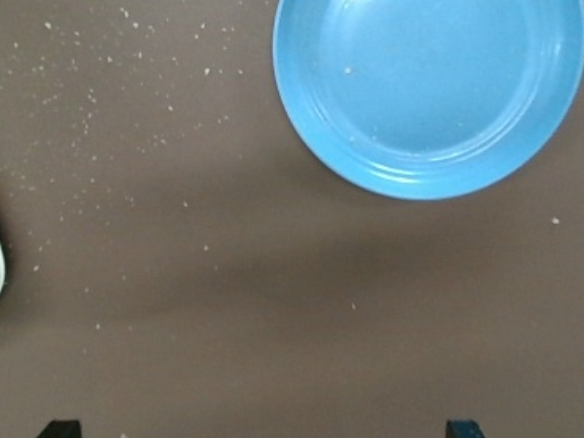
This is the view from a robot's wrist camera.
1. How far from the point at x=449, y=332 is the point at x=89, y=237?
a. 45 centimeters b. 28 centimeters c. 72 centimeters d. 18 centimeters
b
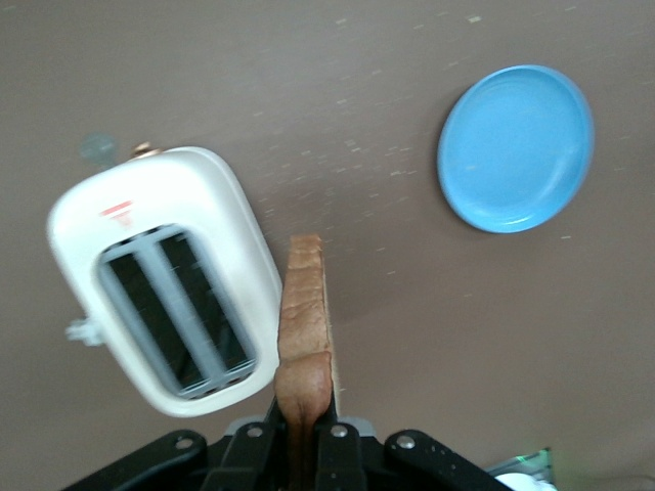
2. How far from the point at x=269, y=433 is the point at x=170, y=360?
a. 24 centimeters b. 39 centimeters c. 15 centimeters
a
